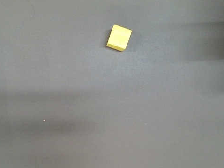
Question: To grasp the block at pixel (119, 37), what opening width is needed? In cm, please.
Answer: roughly 5.0 centimetres

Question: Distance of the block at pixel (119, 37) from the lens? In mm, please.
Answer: roughly 457 millimetres

